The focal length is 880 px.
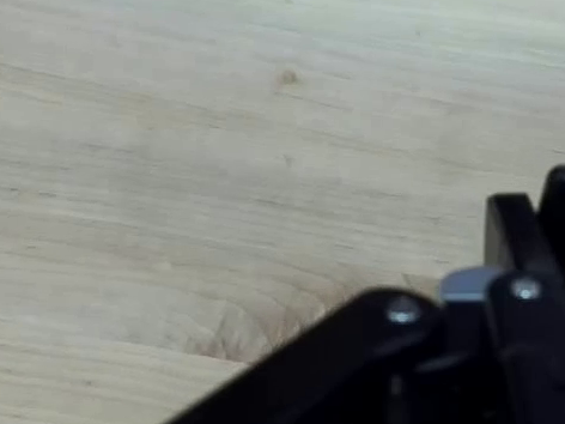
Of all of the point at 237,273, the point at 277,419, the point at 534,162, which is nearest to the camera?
the point at 277,419

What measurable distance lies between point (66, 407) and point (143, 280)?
0.179 feet

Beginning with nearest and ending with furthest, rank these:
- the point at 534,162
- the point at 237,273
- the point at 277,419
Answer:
the point at 277,419 → the point at 534,162 → the point at 237,273

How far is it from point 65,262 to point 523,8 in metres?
0.20

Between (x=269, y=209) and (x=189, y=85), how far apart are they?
0.06 m

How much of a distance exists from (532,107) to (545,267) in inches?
7.70

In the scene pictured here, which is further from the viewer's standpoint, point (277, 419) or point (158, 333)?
point (158, 333)

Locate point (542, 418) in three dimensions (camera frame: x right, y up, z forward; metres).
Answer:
(0.027, -0.022, 0.090)

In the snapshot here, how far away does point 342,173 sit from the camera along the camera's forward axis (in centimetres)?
32.9

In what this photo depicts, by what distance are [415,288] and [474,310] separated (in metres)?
0.20

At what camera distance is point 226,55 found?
1.116 feet

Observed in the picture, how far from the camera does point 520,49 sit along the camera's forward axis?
31.7 cm

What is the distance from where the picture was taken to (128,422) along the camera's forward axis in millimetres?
341

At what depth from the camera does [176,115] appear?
34.3 centimetres

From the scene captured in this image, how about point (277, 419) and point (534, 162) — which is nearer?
point (277, 419)

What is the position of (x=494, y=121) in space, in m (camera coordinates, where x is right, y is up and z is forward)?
(0.079, 0.034, 0.318)

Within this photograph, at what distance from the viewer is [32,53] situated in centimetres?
35.6

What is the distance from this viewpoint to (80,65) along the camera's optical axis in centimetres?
35.2

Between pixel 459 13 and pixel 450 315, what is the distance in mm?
218

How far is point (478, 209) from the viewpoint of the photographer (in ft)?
1.04

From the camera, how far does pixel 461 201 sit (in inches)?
12.58

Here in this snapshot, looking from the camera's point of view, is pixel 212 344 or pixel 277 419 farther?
pixel 212 344

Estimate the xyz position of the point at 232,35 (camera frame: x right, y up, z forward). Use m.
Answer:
(-0.018, 0.068, 0.340)
